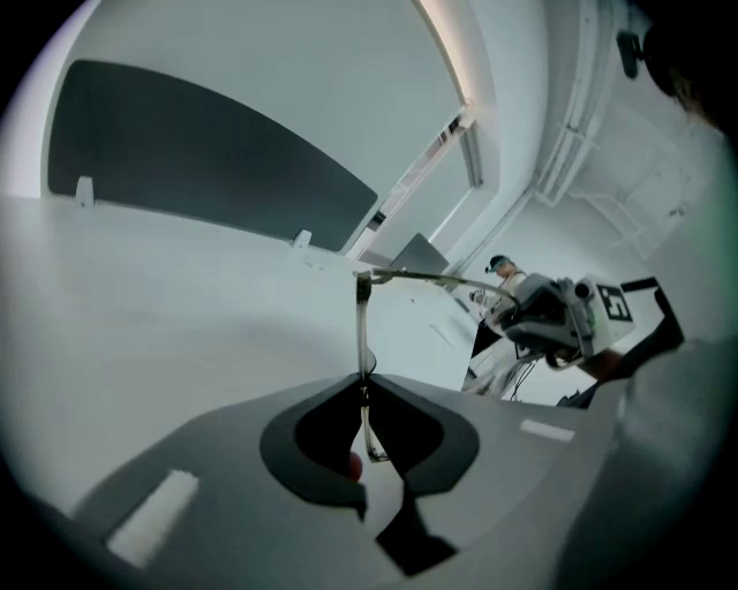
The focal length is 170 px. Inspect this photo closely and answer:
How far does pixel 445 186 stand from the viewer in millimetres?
1156

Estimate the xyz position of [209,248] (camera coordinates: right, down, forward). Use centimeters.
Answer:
(-31.2, -8.8, 26.4)

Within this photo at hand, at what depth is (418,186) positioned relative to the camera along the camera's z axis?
1.001 metres

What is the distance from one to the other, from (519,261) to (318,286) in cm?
303.3

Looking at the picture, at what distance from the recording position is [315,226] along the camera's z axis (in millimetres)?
477

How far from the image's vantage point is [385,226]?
1.127 m

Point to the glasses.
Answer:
(362, 335)

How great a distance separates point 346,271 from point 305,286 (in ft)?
0.742

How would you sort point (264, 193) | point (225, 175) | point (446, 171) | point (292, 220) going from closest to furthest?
point (225, 175) → point (264, 193) → point (292, 220) → point (446, 171)

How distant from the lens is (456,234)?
1.645m

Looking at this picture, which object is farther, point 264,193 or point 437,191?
point 437,191

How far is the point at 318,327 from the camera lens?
0.319 metres

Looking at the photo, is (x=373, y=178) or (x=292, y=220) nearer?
(x=292, y=220)

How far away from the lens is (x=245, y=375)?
0.174m

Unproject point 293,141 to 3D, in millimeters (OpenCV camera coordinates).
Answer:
(-157, -318, 277)

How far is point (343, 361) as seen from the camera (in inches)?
11.56

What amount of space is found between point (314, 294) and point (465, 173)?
1.564 m

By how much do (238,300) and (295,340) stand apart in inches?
4.57
